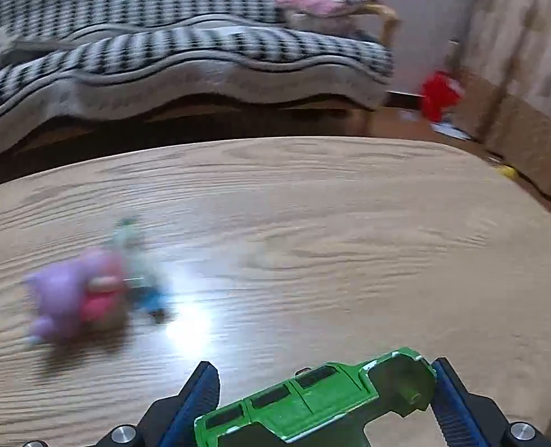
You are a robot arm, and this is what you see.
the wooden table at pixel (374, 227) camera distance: 30.4 cm
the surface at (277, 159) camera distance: 38.4 cm
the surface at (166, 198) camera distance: 30.8 cm
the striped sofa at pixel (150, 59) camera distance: 78.9 cm
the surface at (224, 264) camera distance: 25.0 cm
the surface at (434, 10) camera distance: 172.4 cm
